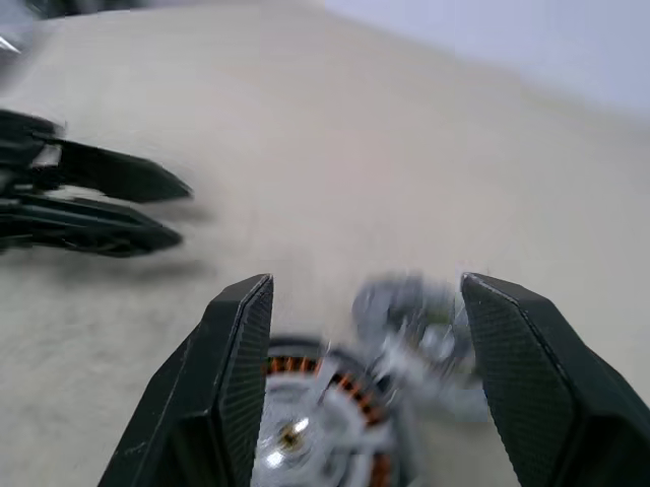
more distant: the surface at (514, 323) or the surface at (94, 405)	the surface at (94, 405)
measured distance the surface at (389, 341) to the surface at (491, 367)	0.102 m
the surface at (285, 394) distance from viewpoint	0.164 m
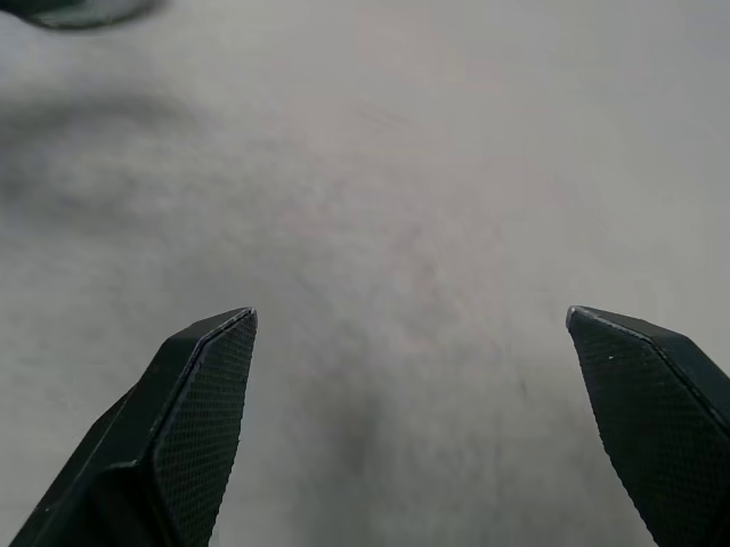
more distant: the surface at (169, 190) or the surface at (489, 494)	the surface at (169, 190)
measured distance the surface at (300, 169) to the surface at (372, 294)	0.084 m
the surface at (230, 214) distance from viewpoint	0.206 m
